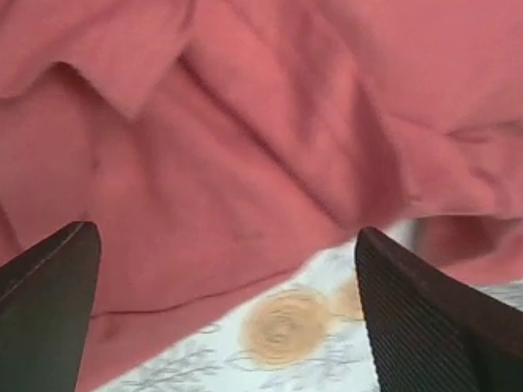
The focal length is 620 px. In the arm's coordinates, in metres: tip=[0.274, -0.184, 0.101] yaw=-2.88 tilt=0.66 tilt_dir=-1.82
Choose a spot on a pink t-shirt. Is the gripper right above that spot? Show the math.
Pink t-shirt: pixel (248, 22)
Going straight down, the gripper lands at: (152, 156)
Offset right in the picture ≈ 0.033 m
Offset up in the picture ≈ 0.044 m
Picture right, in the arm's axes = (cos(yaw), sin(yaw)) = (cos(-2.88), sin(-2.88)) = (-0.966, -0.259)
Picture up, in the arm's axes = (-sin(yaw), cos(yaw)) = (0.259, -0.966)
Move = offset right × picture right + offset up × picture up = 0.033 × (-0.966, -0.259) + 0.044 × (0.259, -0.966) = (-0.020, -0.051) m
Target = tip + move = (0.274, -0.184) + (-0.020, -0.051) = (0.254, -0.235) m
Distance to move = √((-0.020)² + (-0.051)²) = 0.055 m
Lined up (within 0.02 m)? 0.055 ≥ 0.02, so no
